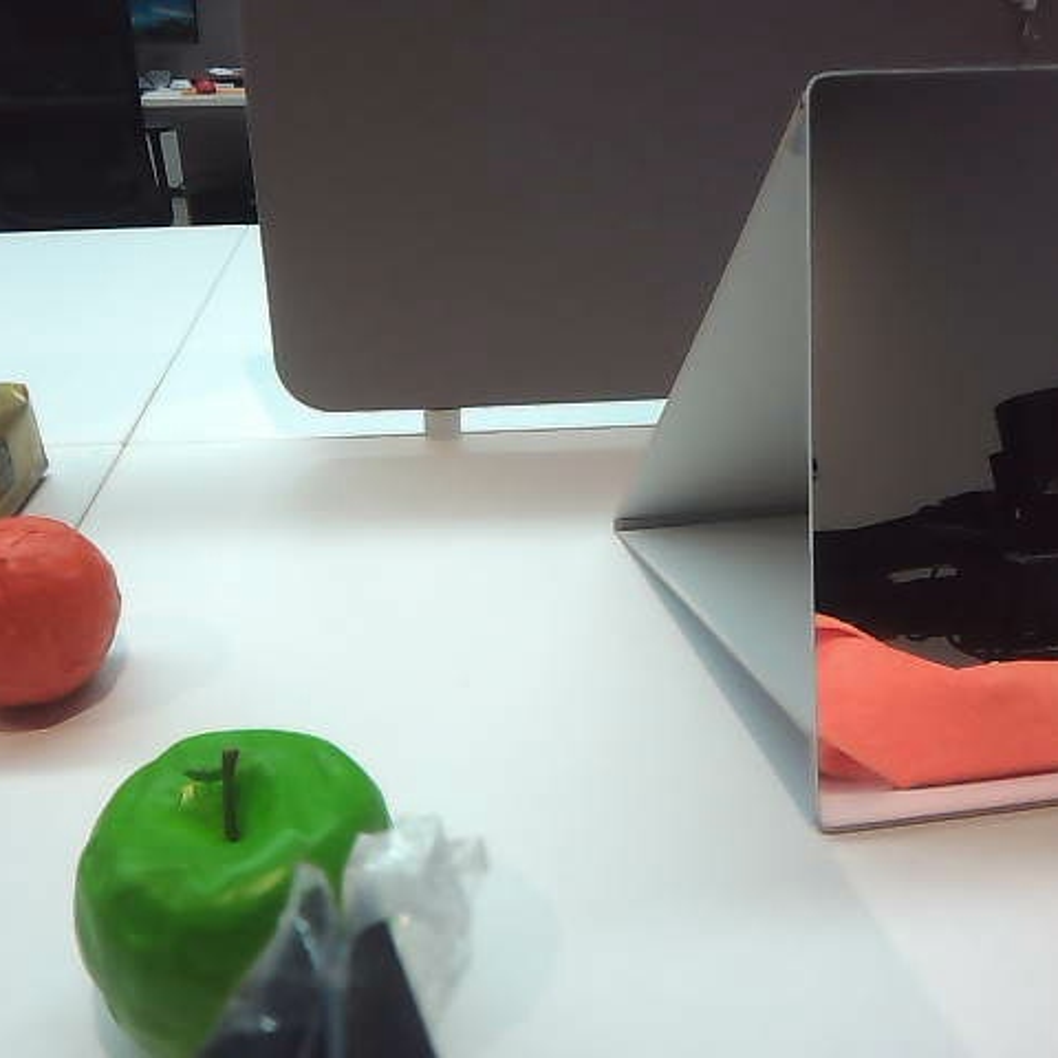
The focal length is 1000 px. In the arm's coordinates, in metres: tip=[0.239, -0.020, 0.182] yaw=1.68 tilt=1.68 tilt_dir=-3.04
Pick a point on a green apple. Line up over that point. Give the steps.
Green apple: at (210, 884)
Going straight down, the gripper lands: below the picture
Gap right in the picture ≈ -0.046 m
Gap up in the picture ≈ 0.102 m
Picture right, in the arm's axes = (cos(yaw), sin(yaw)) = (cos(1.68), sin(1.68)) = (-0.109, 0.994)
Picture up, in the arm's axes = (-sin(yaw), cos(yaw)) = (-0.994, -0.109)
Move = gap right × picture right + gap up × picture up = -0.046 × (-0.109, 0.994) + 0.102 × (-0.994, -0.109) = (-0.096, -0.057) m
New position = tip + move = (0.239, -0.020) + (-0.096, -0.057) = (0.143, -0.077) m
Length of the move = √((-0.096)² + (-0.057)²) = 0.112 m
Lined up before moving (within 0.02 m)? 0.112 ≥ 0.02, so no
